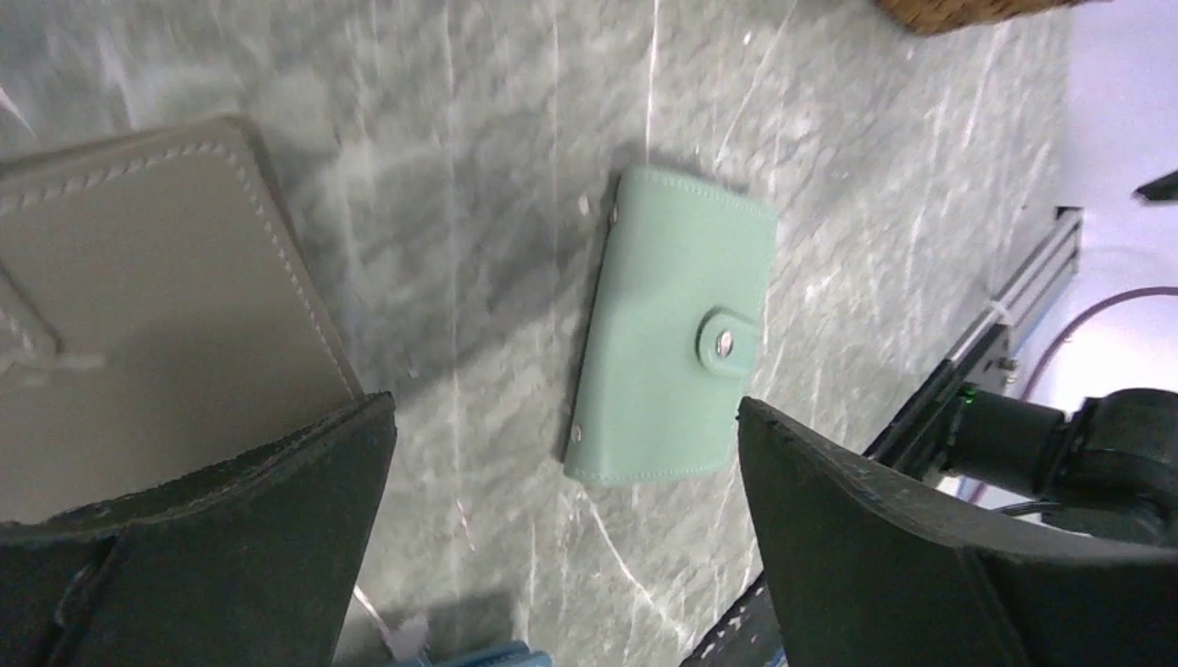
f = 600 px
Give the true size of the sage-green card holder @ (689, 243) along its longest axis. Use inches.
Approximately 4.1 inches.
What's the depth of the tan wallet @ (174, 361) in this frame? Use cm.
It's about 11.4 centimetres away.
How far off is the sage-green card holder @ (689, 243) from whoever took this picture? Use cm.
Maybe 20.2 centimetres.
